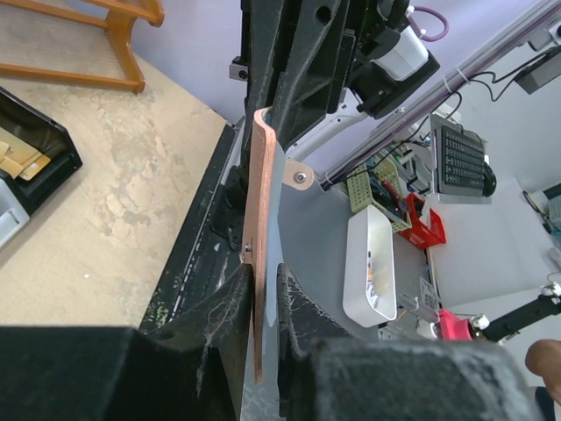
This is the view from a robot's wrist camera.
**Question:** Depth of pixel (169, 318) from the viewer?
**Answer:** Approx. 534 mm

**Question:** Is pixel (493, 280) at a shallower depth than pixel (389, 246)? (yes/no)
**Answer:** No

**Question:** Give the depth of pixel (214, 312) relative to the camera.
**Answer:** Approx. 89 mm

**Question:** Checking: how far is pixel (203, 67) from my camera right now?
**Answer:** Approx. 841 mm

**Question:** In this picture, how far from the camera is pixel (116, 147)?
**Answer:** Approx. 624 mm

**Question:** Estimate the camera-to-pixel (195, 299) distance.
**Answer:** Approx. 576 mm

